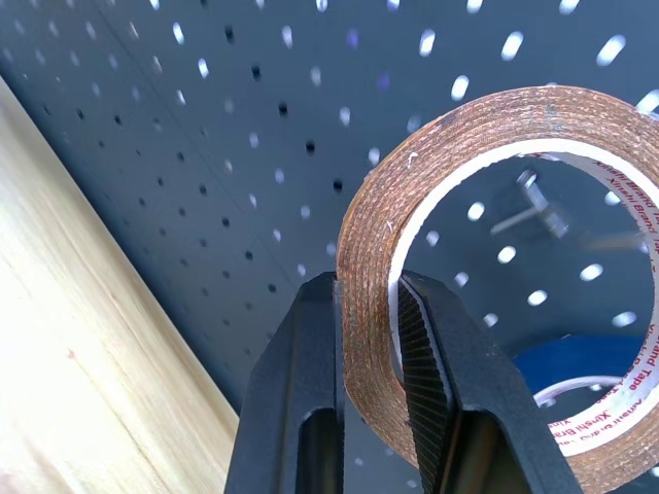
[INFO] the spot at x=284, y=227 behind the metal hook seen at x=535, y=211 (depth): 5.7 cm
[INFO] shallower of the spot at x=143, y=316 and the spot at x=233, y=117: The spot at x=233, y=117
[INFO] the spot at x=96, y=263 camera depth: 26.9 cm
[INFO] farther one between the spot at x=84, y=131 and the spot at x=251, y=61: The spot at x=84, y=131
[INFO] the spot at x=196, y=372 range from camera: 28.4 cm
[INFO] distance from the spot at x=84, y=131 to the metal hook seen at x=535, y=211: 25.1 cm
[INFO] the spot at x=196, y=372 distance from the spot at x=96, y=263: 9.9 cm
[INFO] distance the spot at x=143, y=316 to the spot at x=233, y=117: 16.3 cm
